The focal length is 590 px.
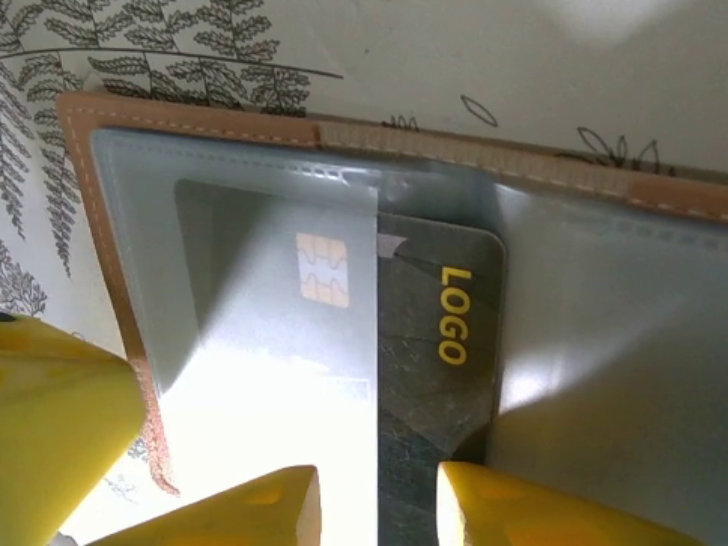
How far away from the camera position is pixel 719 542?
0.080 meters

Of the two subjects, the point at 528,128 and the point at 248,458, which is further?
the point at 248,458

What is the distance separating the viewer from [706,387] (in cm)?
7.1

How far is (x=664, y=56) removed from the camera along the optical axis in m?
0.062

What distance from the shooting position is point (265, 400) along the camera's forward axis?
0.392ft

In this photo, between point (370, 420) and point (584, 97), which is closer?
point (584, 97)

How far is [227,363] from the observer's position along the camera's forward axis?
120 mm

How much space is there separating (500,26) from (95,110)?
0.263 ft

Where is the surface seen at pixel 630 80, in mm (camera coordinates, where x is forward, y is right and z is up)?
(64, 30, 21)

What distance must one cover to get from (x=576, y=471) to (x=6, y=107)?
138 mm

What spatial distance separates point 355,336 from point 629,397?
0.139 feet

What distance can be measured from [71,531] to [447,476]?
8.17 inches

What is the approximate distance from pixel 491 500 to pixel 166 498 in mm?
127

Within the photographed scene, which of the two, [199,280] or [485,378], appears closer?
[485,378]

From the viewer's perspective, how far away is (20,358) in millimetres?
117

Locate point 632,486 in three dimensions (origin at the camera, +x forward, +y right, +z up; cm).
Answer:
(8.3, 3.8, -3.1)

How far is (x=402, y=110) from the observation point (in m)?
0.081

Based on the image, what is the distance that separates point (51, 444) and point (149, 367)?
32 mm

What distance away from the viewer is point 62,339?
130 mm

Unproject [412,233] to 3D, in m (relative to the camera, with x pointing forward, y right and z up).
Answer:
(0.083, 0.007, 0.006)

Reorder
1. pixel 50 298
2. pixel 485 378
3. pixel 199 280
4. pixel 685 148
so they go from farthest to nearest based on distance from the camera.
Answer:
1. pixel 50 298
2. pixel 199 280
3. pixel 485 378
4. pixel 685 148

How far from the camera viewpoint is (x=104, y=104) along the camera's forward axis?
11.1 cm

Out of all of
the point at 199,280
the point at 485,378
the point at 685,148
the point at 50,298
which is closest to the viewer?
the point at 685,148
